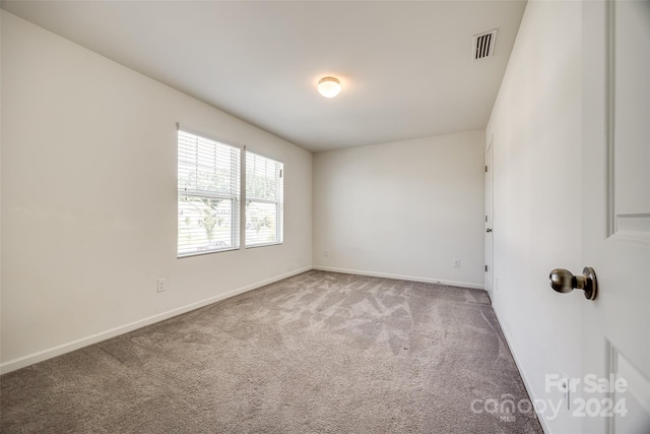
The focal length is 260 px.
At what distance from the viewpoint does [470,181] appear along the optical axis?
13.1 ft

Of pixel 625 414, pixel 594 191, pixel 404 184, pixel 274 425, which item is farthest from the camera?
pixel 404 184

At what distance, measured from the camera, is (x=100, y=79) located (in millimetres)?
2234

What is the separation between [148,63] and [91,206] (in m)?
1.39

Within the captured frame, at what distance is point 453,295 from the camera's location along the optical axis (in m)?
3.58

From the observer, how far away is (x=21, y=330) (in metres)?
1.83

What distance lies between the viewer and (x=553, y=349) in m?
1.22

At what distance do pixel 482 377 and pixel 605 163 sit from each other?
1.78 m

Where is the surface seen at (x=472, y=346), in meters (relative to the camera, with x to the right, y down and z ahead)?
(1.25, 1.09, 2.17)

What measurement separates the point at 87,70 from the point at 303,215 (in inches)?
138

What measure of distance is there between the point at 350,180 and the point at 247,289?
2.71m

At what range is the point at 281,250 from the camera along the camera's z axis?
4.45m

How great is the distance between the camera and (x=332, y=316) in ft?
9.26

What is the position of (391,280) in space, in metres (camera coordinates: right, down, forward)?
(1.16, 1.10, 4.47)

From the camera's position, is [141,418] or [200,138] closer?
[141,418]

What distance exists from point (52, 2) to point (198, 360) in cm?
267

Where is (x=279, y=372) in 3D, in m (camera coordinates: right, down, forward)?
(-0.32, 1.10, 1.81)

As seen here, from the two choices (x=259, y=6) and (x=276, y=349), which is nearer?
(x=259, y=6)

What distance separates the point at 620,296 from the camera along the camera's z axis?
0.48 metres

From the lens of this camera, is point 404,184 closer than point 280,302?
No

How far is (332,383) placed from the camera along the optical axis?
1689 mm

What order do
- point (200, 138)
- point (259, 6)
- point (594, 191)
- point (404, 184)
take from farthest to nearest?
point (404, 184), point (200, 138), point (259, 6), point (594, 191)

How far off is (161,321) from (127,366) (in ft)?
2.64
